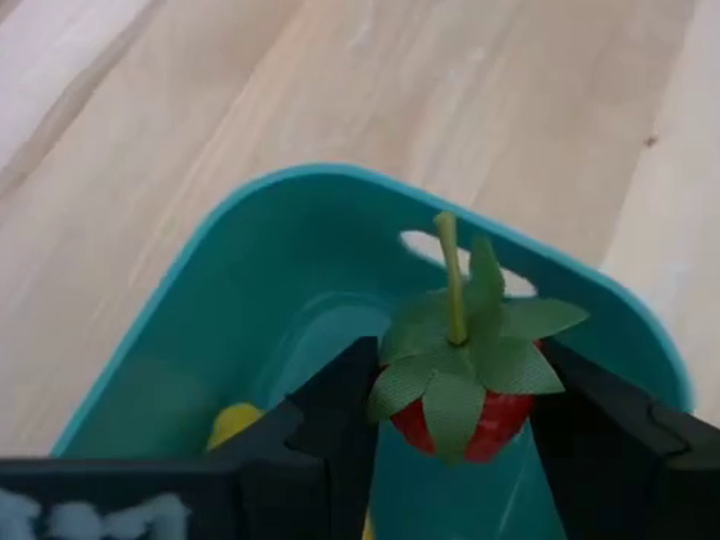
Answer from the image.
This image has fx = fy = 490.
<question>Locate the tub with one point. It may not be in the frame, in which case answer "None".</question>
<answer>(212, 285)</answer>
